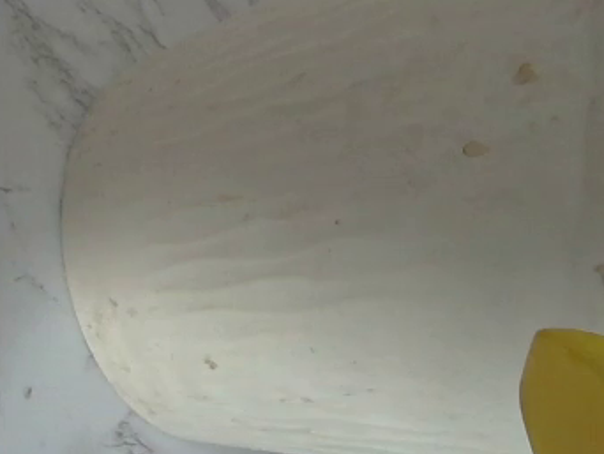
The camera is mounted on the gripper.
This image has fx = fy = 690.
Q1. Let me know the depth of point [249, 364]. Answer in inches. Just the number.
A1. 10.2

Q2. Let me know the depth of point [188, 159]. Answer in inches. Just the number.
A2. 10.4

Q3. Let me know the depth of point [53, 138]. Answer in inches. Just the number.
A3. 12.5

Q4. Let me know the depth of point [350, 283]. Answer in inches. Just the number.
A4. 8.8

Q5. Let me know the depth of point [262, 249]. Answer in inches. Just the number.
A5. 9.5

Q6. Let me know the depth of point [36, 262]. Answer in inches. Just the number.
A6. 11.8

